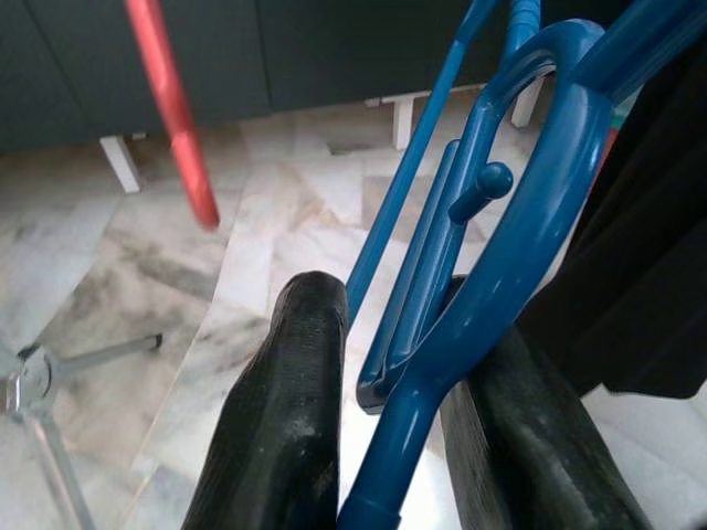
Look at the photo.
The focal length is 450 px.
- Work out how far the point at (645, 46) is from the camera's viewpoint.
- 5.6 cm
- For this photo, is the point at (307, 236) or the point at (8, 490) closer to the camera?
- the point at (8, 490)
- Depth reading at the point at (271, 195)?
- 110.9 cm
